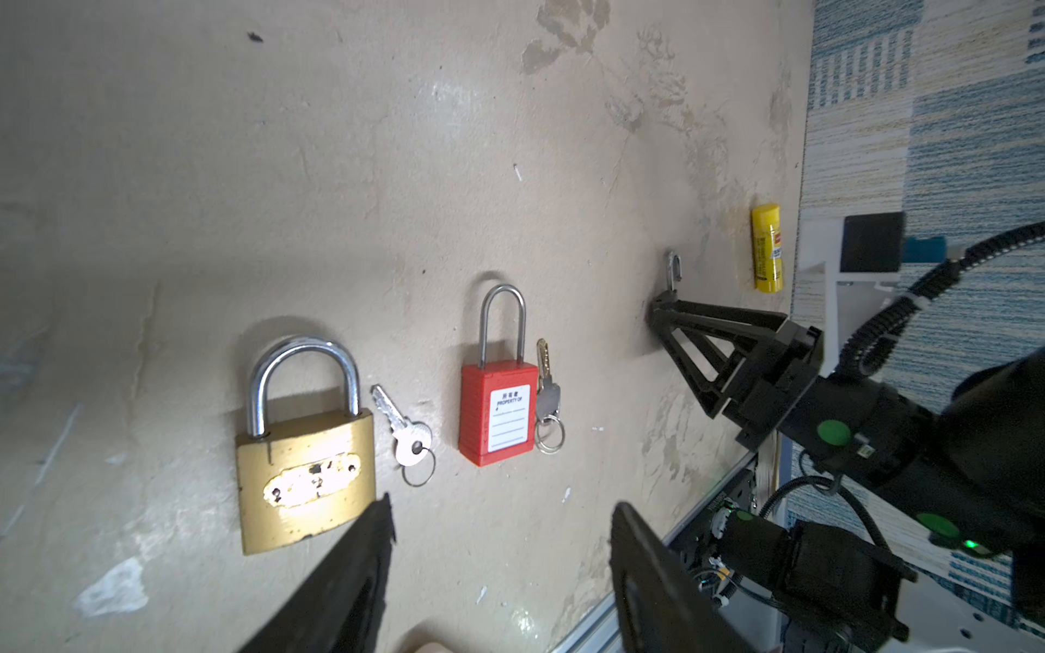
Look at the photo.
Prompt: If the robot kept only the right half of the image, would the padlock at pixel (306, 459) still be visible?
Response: no

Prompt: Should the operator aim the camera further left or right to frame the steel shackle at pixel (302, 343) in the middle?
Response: left

